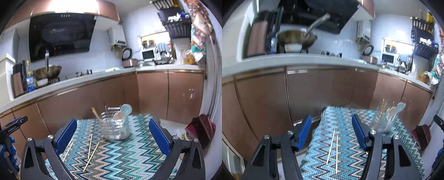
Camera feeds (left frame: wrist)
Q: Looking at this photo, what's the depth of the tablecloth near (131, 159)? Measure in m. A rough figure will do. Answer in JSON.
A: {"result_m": 0.27}
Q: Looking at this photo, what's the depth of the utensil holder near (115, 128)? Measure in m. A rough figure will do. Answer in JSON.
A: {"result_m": 0.38}
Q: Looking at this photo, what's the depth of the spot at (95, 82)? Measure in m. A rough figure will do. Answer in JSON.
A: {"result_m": 0.74}
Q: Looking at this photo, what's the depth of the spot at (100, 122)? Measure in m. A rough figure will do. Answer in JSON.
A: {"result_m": 0.38}
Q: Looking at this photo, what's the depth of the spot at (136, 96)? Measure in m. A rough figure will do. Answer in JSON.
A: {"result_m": 1.19}
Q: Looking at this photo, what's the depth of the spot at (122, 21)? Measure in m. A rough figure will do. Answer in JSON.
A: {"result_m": 1.47}
